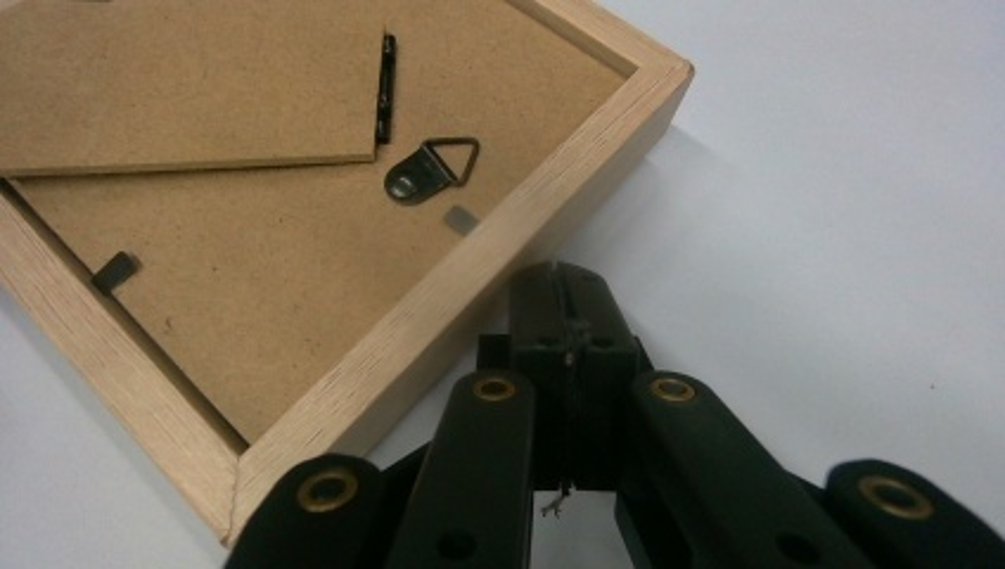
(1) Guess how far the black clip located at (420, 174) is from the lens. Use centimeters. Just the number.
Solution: 10.1
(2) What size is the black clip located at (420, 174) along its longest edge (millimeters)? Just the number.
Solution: 19
